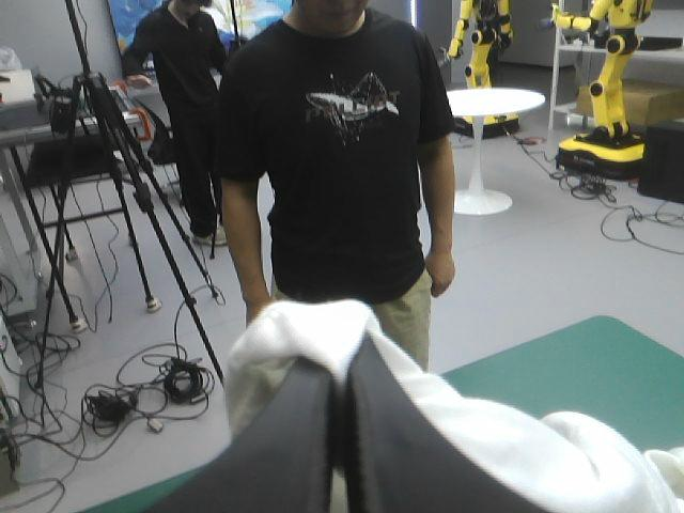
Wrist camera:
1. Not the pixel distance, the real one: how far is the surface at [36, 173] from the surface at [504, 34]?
approx. 364.9 cm
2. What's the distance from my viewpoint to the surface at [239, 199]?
approx. 102.6 cm
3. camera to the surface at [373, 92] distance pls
approx. 92.3 cm
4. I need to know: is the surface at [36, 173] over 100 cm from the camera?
yep
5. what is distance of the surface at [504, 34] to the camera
approx. 440.6 cm
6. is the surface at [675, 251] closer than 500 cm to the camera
yep
